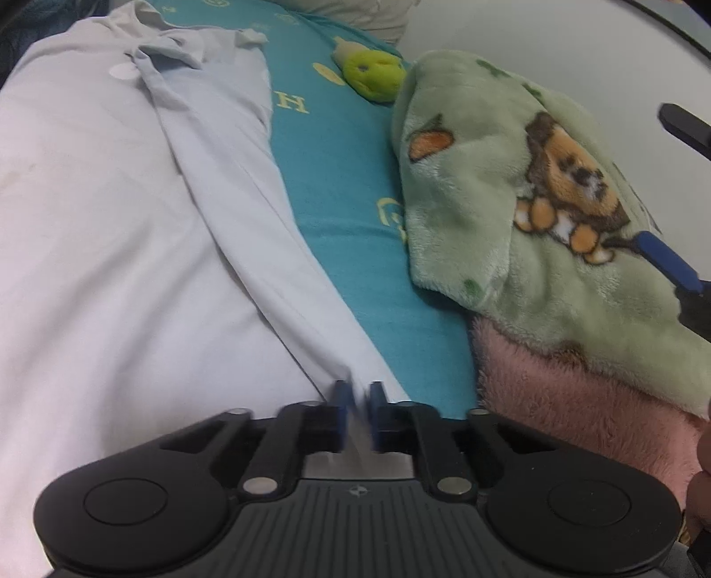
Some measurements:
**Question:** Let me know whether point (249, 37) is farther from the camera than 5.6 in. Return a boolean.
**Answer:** true

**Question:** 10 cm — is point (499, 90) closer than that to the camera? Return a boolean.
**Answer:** false

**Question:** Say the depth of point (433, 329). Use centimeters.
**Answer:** 27.2 cm

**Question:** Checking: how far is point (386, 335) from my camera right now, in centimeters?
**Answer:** 23.7 cm

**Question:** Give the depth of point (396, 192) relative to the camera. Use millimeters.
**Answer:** 369 mm

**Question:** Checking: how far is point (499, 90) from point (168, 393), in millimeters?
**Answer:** 407 mm

